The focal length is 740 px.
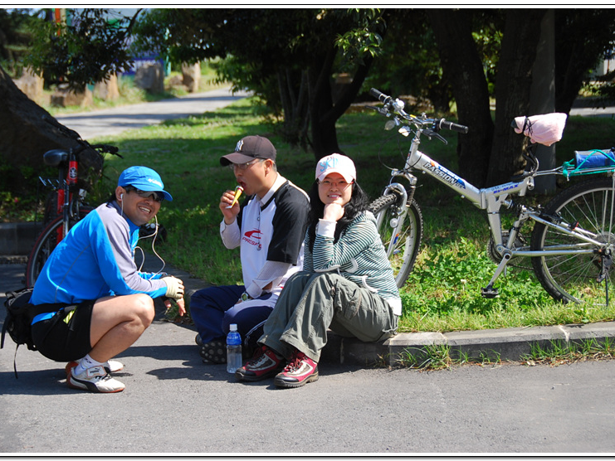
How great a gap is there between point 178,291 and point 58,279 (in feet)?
2.25

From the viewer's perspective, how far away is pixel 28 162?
9131 millimetres

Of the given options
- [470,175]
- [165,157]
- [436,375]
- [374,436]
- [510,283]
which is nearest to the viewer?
[374,436]

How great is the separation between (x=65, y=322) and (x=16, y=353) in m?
0.68

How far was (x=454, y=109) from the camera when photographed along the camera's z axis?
2159cm

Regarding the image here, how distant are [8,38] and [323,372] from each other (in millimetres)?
25461

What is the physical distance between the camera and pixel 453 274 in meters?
5.55

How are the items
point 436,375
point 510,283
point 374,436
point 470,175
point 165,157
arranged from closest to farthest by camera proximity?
point 374,436 → point 436,375 → point 510,283 → point 470,175 → point 165,157

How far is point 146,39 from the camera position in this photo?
1074 cm

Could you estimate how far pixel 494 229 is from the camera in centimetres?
495

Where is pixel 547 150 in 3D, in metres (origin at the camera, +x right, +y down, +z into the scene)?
(2.57, -0.86, 7.91)

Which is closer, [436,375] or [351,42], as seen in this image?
[436,375]

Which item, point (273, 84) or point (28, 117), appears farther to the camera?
point (273, 84)

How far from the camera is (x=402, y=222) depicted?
528cm

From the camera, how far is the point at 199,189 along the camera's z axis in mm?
10160

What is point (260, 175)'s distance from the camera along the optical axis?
182 inches

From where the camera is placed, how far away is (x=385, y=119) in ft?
65.1

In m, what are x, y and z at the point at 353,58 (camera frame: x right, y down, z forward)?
(0.39, -1.43, 6.11)

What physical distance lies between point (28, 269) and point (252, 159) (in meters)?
2.61

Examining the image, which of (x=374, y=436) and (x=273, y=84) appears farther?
(x=273, y=84)

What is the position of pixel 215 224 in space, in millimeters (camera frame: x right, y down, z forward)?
(-1020, -69, 8169)

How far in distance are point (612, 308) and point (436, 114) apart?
15.5 m

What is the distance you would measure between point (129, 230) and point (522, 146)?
16.1 ft
